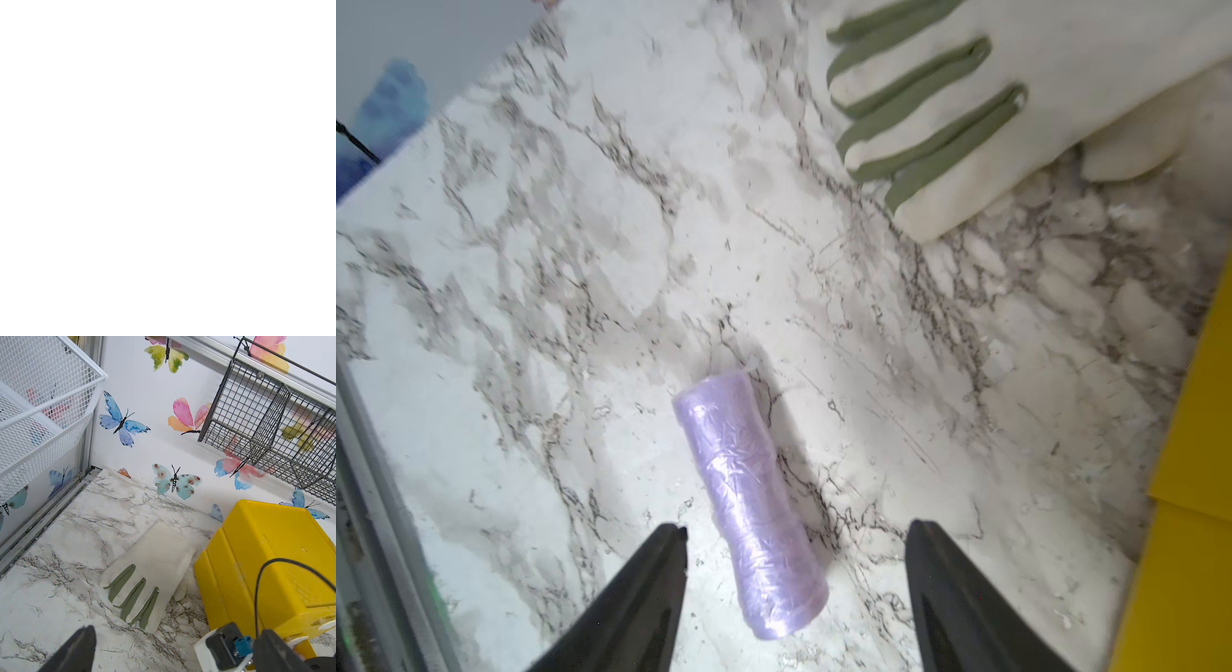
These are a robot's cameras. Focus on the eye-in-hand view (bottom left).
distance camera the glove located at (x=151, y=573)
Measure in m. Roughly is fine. 0.50 meters.
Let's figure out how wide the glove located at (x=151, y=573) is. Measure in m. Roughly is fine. 0.14 meters.
